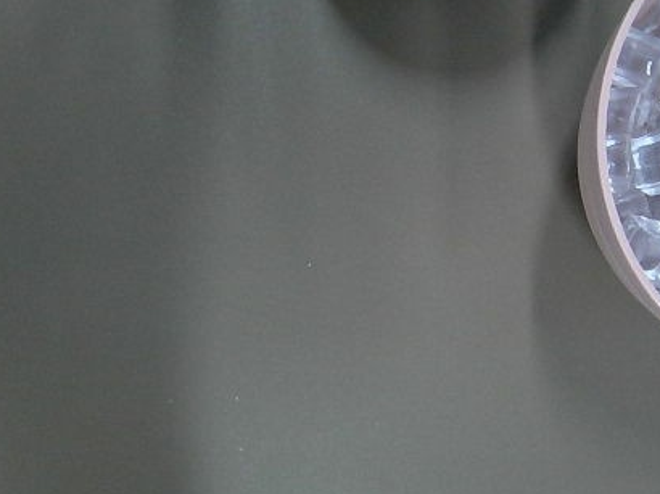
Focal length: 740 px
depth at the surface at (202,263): 36.8 cm
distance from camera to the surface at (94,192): 36.7 cm
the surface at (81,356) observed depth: 36.3 cm
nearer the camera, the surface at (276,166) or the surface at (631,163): The surface at (631,163)
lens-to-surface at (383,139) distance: 37.5 cm
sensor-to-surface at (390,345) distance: 37.1 cm
